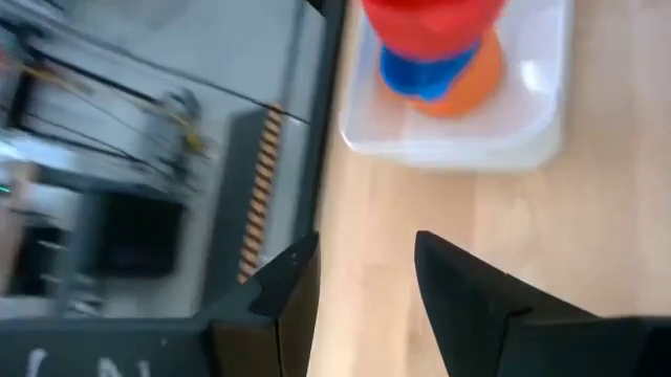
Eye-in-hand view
Which horizontal and vertical shift centers the end effector on the blue cup at pixel (420, 72)? In mm, please. 48 mm right and 53 mm up, then it's aligned.
Compute the depth of the blue cup at pixel (420, 72) in camera coordinates. In mm, please. The blue cup at pixel (420, 72) sits about 239 mm away.
Looking at the image, is the orange cup at pixel (477, 85) situated on the gripper's left or right? From what I can see, right.
in gripper-cam coordinates, is the orange cup at pixel (477, 85) an up move or a down move? Up in the wrist-cam view.
how far ahead along the gripper direction is the orange cup at pixel (477, 85)
In mm, please. About 159 mm, forward only.
